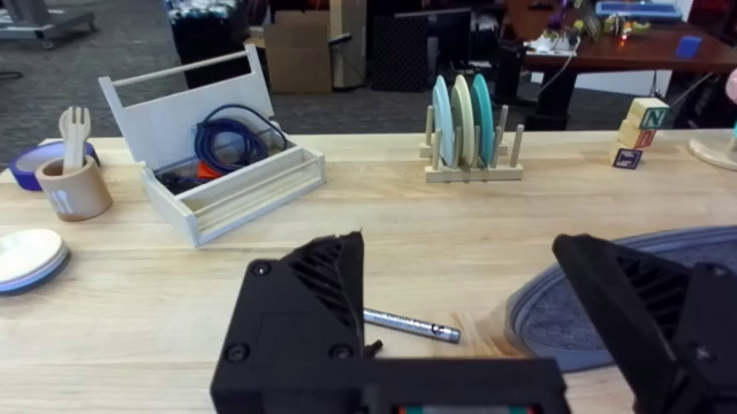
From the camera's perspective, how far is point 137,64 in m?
3.90

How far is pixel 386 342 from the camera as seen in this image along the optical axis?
1.148ft

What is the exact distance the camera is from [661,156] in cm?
59.2

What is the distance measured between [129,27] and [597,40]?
17.673 feet

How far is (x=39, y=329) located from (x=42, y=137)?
118.54 inches

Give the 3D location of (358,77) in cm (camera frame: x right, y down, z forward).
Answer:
(-5.2, -105.1, 329.9)

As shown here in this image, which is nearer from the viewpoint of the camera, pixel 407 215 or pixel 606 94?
pixel 407 215

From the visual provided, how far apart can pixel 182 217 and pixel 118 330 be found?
12.2 cm

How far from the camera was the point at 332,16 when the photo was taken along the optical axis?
2.99 metres

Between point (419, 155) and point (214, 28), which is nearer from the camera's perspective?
point (419, 155)

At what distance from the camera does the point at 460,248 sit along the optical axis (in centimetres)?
44.1

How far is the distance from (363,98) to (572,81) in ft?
6.30

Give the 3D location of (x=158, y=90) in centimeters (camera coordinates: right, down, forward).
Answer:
(-161.2, -94.2, 326.6)

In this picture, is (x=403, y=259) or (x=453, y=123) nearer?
(x=403, y=259)

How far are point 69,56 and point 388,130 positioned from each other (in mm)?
3527

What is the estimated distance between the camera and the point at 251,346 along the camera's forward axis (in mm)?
107

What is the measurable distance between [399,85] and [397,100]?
210 mm

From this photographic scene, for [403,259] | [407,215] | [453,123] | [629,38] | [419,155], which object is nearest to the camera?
[403,259]

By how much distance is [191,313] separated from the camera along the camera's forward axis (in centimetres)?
37.5

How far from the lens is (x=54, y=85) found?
11.401 ft

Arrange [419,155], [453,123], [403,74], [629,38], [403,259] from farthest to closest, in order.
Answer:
[403,74]
[629,38]
[419,155]
[453,123]
[403,259]

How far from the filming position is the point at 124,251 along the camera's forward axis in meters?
0.44

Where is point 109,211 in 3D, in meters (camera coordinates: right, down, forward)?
(-0.308, 0.000, 0.505)
